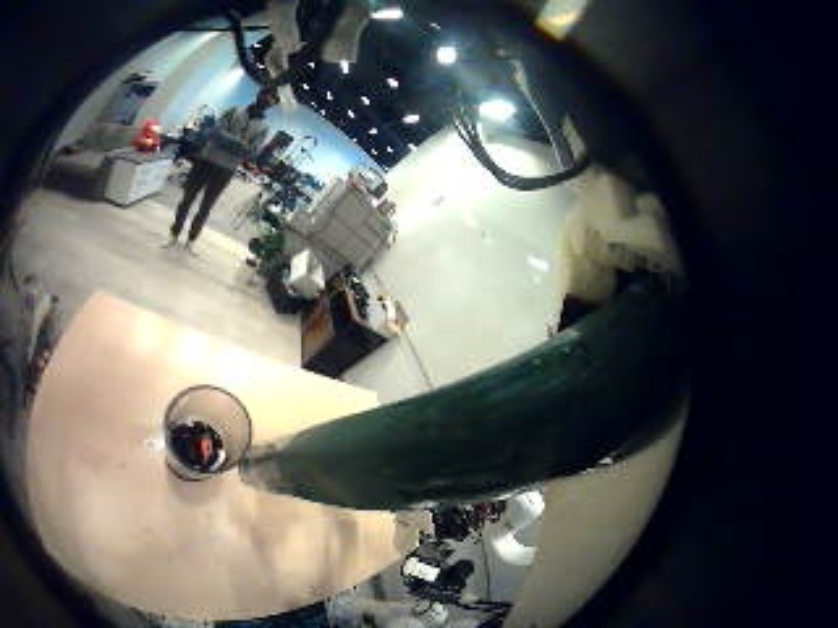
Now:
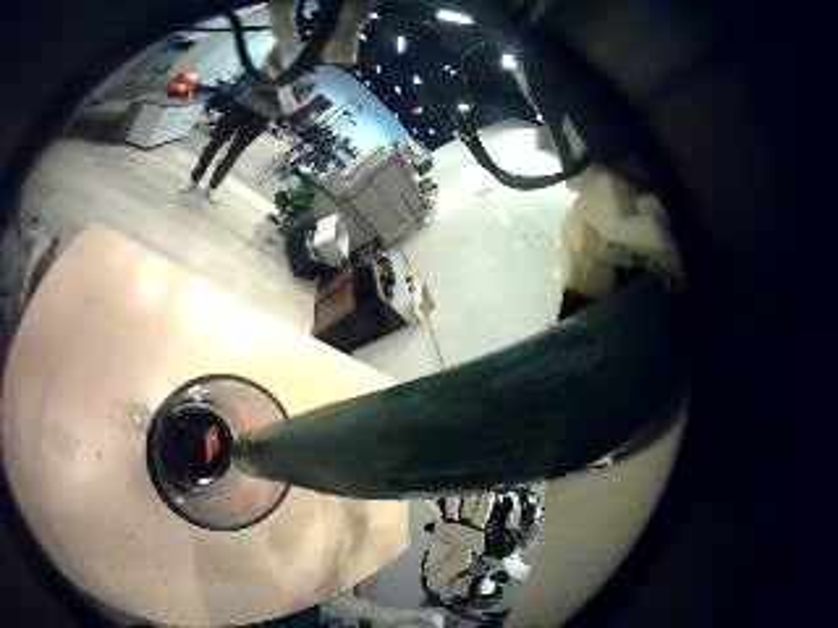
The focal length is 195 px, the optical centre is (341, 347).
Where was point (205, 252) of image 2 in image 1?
[193, 302]
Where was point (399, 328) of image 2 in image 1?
[379, 346]
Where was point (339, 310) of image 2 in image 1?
[321, 338]
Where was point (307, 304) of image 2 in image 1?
[293, 338]
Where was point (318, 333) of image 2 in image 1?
[306, 363]
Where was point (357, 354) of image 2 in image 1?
[345, 377]
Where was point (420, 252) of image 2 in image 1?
[389, 273]
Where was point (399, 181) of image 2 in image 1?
[359, 208]
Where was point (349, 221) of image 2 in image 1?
[320, 253]
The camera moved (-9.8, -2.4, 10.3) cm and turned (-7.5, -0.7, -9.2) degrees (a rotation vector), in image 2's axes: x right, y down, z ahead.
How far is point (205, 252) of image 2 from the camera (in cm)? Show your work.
Match in image 1: (193, 302)
Lens distortion: too large to triangulate
Estimated depth: about 115.3 cm
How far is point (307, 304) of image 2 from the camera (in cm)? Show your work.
Match in image 1: (293, 338)
Lens distortion: small
Corrected for the turn = (293, 338) rotated by (7.5, 0.7, 9.2) degrees = (299, 305)
Parallax in x = 299 - 307 = -8 px, too small to triangulate
Estimated depth: about 184.5 cm
